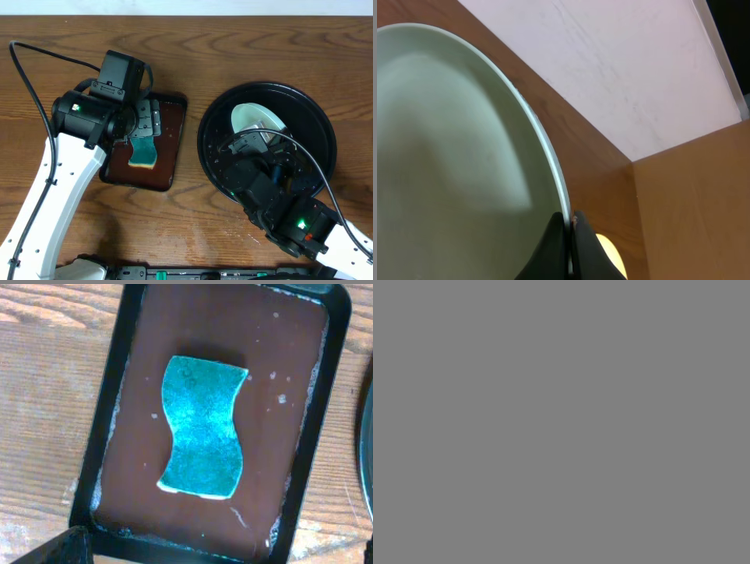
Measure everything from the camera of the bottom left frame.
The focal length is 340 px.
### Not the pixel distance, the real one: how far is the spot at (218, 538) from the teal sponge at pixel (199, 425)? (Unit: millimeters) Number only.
112

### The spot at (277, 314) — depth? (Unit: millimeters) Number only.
309

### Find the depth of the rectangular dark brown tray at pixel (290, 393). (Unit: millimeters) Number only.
312

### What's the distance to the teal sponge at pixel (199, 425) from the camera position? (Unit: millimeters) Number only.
294

